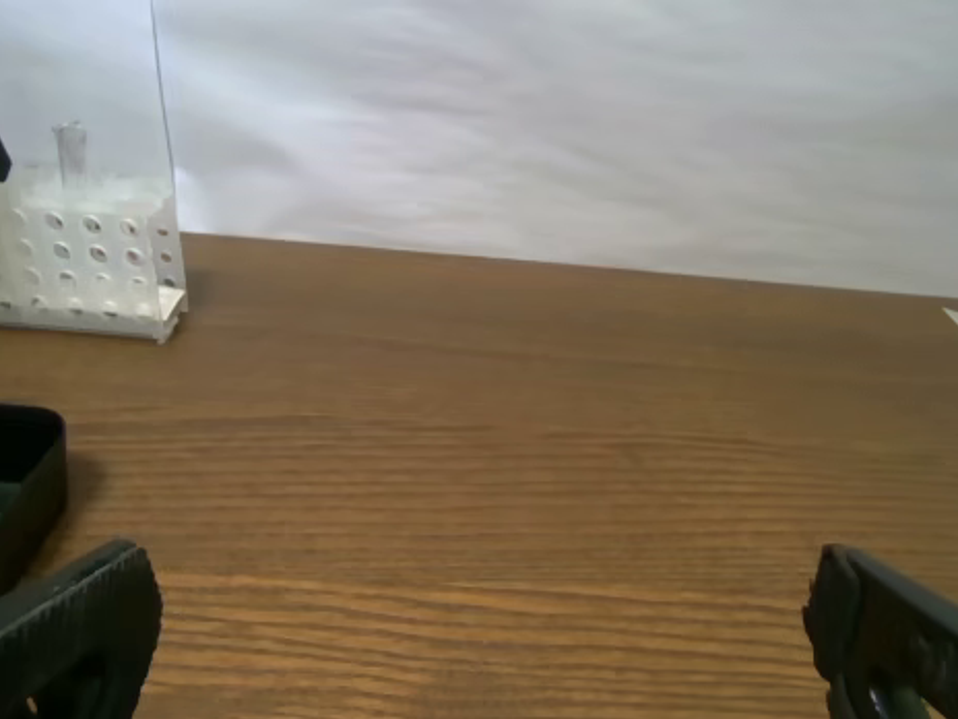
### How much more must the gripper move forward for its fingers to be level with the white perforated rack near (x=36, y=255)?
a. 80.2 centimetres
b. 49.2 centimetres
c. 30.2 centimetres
c.

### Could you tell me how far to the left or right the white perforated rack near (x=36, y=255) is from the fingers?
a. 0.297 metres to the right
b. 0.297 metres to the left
b.

